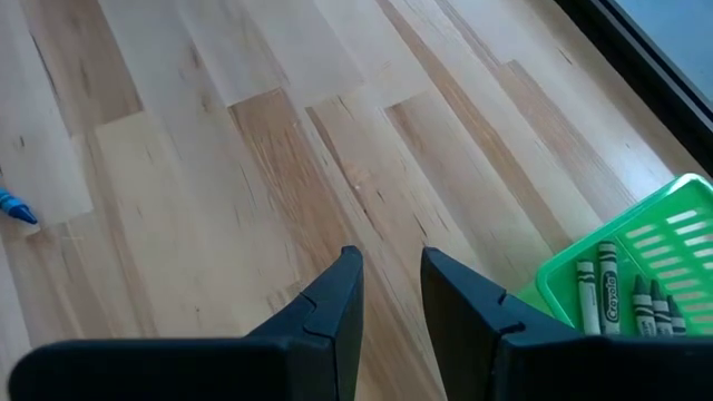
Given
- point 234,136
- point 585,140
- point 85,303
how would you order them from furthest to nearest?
point 585,140, point 234,136, point 85,303

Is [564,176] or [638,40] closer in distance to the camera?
[564,176]

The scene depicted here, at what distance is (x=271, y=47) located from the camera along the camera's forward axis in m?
0.247

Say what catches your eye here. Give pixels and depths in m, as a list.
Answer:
- green basket [641,277]: 0.215 m

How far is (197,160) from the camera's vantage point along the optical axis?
0.213m

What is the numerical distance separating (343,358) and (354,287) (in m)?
0.017

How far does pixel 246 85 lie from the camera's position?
234 millimetres

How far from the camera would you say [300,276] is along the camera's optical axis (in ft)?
0.646

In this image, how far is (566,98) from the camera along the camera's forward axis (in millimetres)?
262

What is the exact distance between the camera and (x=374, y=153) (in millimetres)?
228

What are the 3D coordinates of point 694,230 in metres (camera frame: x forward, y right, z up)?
(0.189, 0.175, -0.016)

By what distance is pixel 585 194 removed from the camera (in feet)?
0.774

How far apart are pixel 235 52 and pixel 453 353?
235 mm

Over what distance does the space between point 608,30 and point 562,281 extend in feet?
0.654

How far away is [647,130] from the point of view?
26.0 cm

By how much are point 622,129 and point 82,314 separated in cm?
35.2

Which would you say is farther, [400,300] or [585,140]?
[585,140]

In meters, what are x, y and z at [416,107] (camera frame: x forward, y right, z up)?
(0.244, 0.036, 0.063)
